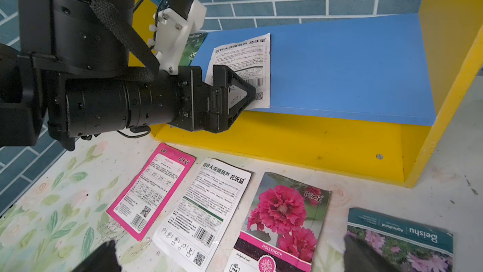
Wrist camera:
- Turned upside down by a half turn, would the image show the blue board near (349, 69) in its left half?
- yes
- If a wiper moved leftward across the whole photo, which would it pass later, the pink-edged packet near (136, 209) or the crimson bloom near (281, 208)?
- the pink-edged packet
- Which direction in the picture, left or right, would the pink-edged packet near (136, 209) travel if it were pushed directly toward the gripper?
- right
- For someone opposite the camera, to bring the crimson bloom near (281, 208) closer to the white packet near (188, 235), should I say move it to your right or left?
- right
